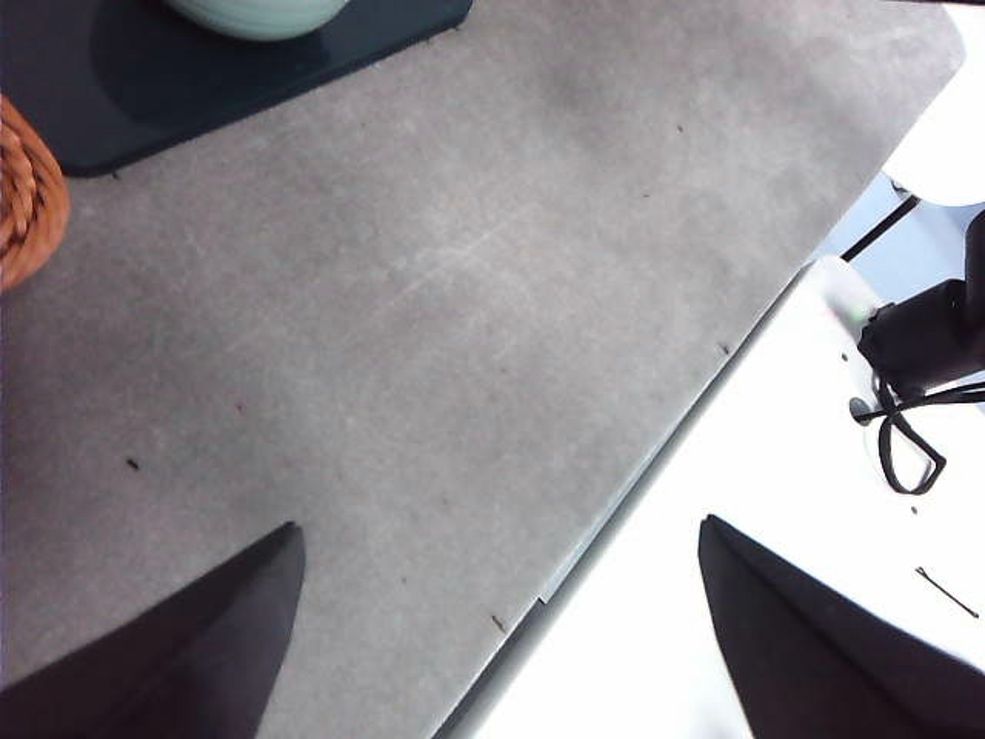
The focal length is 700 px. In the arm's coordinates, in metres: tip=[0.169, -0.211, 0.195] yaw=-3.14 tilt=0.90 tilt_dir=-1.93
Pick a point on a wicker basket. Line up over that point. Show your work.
Wicker basket: pixel (36, 207)
Spot straight below the gripper: (320, 638)
Error right in the picture: about -0.114 m
Error up in the picture: about 0.113 m
Picture right, in the arm's axes = (cos(yaw), sin(yaw)) = (cos(-3.14), sin(-3.14)) = (-1.000, -0.002)
Picture up, in the arm's axes = (-sin(yaw), cos(yaw)) = (0.002, -1.000)
Move = error right * picture right + error up * picture up = -0.114 * (-1.000, -0.002) + 0.113 * (0.002, -1.000) = (0.114, -0.113) m
Target = tip + move = (0.169, -0.211) + (0.114, -0.113) = (0.283, -0.324) m
Distance to move = sqrt(0.114^2 + (-0.113)^2) = 0.161 m
Lined up before moving (within 0.02 m)? 0.161 >= 0.02, so no
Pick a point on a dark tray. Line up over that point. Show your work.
Dark tray: pixel (117, 80)
Spot straight below the gripper: (320, 638)
Error right in the picture: about -0.117 m
Error up in the picture: about 0.219 m
Picture right, in the arm's axes = (cos(yaw), sin(yaw)) = (cos(-3.14), sin(-3.14)) = (-1.000, -0.002)
Picture up, in the arm's axes = (-sin(yaw), cos(yaw)) = (0.002, -1.000)
Move = error right * picture right + error up * picture up = -0.117 * (-1.000, -0.002) + 0.219 * (0.002, -1.000) = (0.117, -0.219) m
Target = tip + move = (0.169, -0.211) + (0.117, -0.219) = (0.286, -0.430) m
Distance to move = sqrt(0.117^2 + (-0.219)^2) = 0.248 m
Lined up before moving (within 0.02 m)? 0.248 >= 0.02, so no
